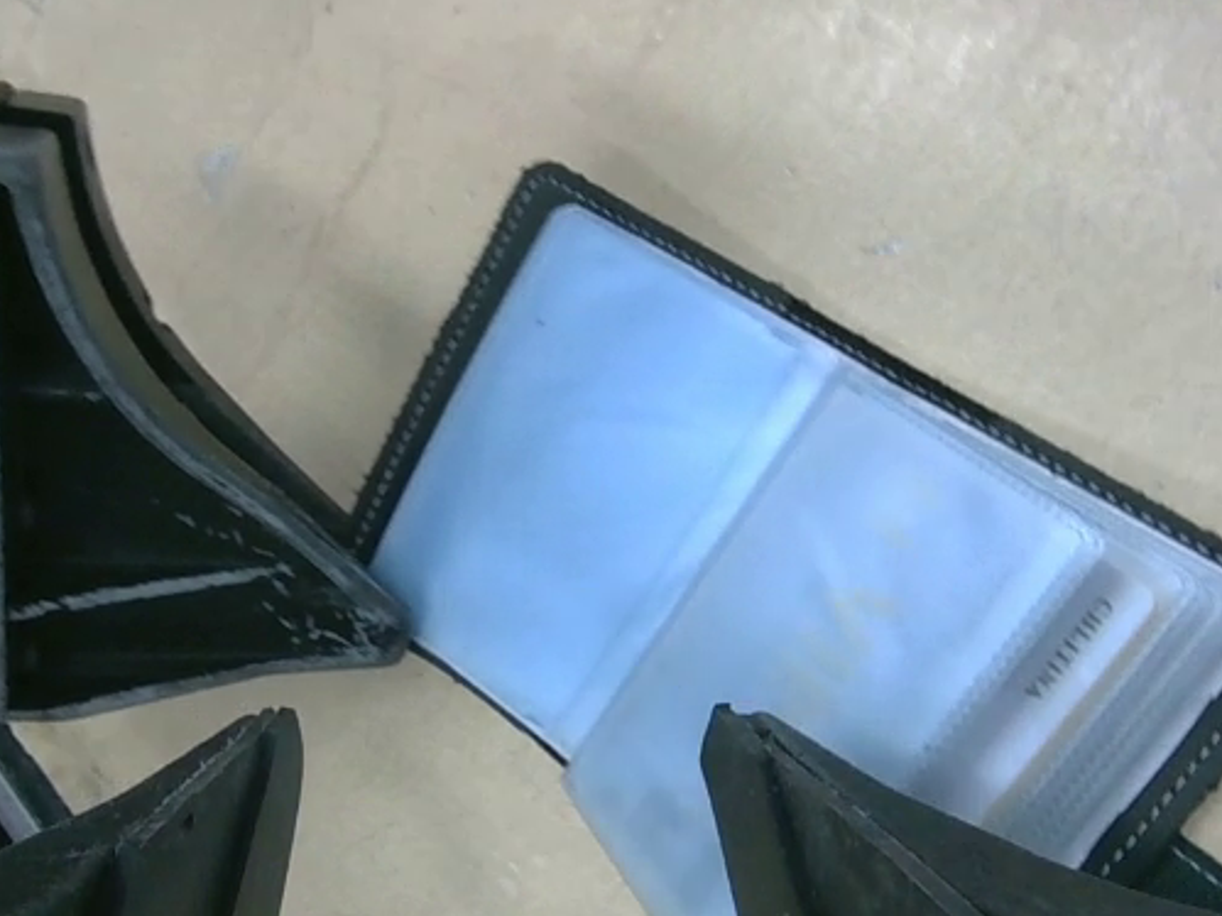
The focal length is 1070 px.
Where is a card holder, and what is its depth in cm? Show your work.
Location: (694, 515)
Endpoints: (391, 440), (1152, 871)
Size in the image = √((1152 − 391)² + (871 − 440)²) = 875 px
True size ≈ 15.6 cm
Depth = focal length × true size / size in the image = 1070 × 15.6 / 875 = 19.1 cm
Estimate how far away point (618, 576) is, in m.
0.201
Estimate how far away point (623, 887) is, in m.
0.216
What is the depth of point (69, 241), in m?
0.161
